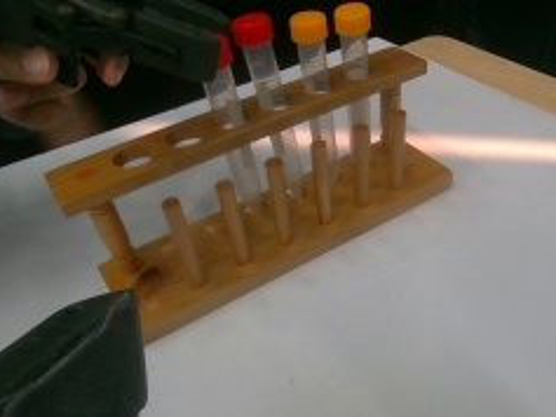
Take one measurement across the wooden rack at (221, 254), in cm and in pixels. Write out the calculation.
Physical size ≈ 19.6 cm
Edges: (109, 252), (404, 141)
Size in pixels = √((404 − 109)² + (252 − 141)²) = 315 px
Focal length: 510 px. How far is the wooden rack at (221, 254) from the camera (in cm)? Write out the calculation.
Distance from the camera = focal length × physical size ÷ size in pixels = 510 × 19.6 ÷ 315 = 31.7 cm
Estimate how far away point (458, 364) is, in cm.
26.8
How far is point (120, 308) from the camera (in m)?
0.079
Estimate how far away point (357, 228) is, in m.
0.340
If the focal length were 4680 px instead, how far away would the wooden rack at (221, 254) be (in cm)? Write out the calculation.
Distance from the camera = focal length × physical size ÷ size in pixels = 4680 × 19.6 ÷ 315 = 291.2 cm
